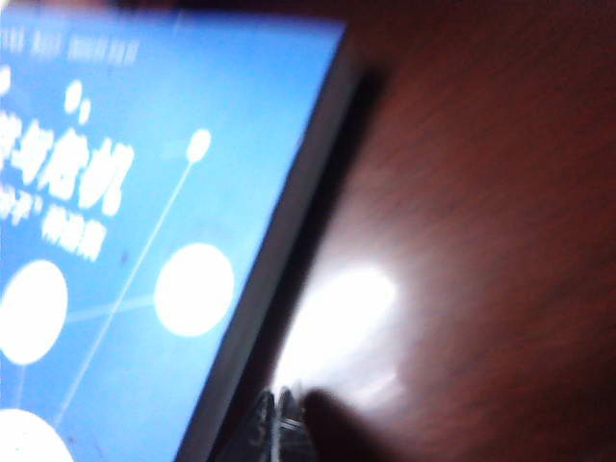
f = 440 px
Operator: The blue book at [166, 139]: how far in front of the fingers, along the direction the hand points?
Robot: The blue book at [166, 139] is 5.7 centimeters ahead.
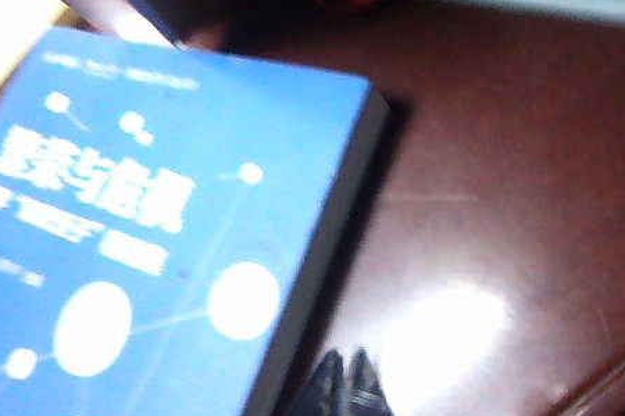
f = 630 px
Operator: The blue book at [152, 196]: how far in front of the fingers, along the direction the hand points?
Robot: The blue book at [152, 196] is 10.5 centimeters ahead.
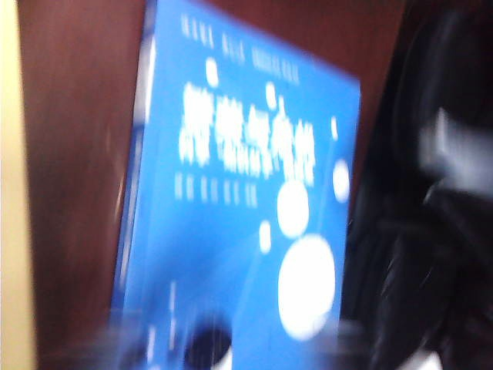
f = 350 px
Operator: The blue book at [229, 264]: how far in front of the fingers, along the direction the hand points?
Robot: The blue book at [229, 264] is 8.7 centimeters ahead.
